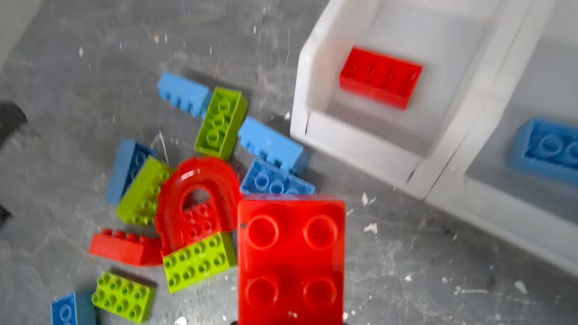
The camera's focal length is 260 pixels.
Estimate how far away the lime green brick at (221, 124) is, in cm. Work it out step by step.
Physical size ≈ 6.7 cm
Edges: (211, 155), (233, 90)
Size in the image = sqrt((233 - 211)^2 + (155 - 90)^2) = 69 px
Depth = focal length * physical size / size in the image = 260 * 6.7 / 69 = 25.2 cm
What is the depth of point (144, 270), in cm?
27.3
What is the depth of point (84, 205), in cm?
31.1
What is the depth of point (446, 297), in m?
0.203
